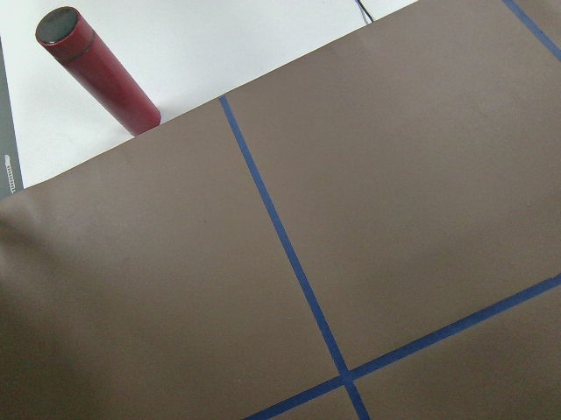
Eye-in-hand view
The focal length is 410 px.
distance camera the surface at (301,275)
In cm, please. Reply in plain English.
The surface at (301,275) is at a depth of 46.4 centimeters.
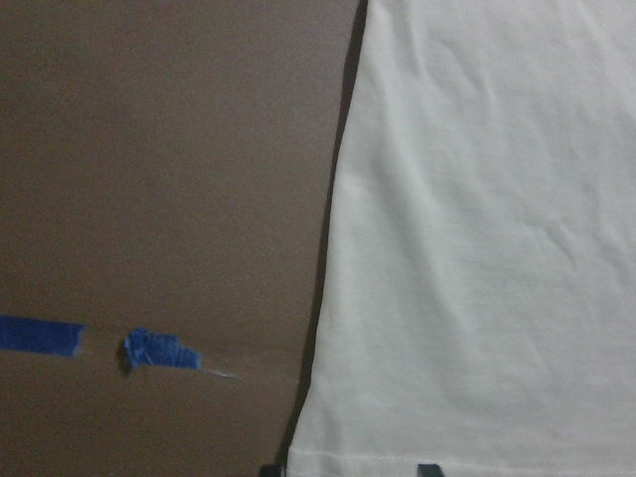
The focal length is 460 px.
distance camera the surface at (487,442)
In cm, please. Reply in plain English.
The surface at (487,442) is at a depth of 18.2 centimeters.
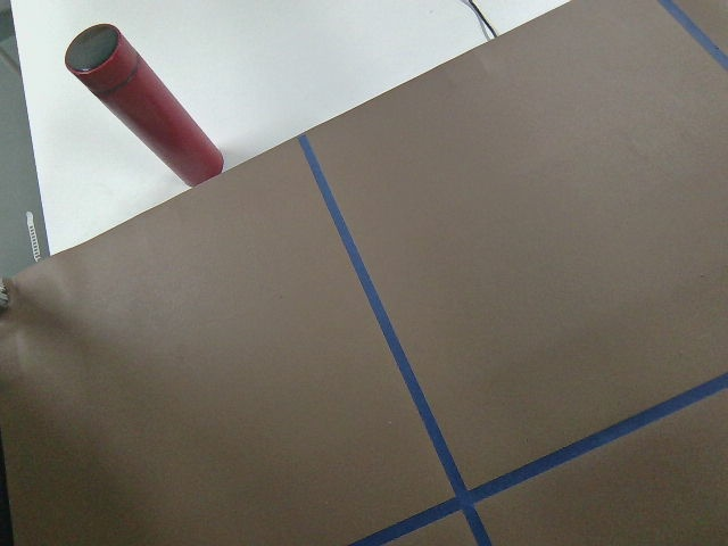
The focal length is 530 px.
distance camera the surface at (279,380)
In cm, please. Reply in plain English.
The surface at (279,380) is at a depth of 48.6 centimeters.
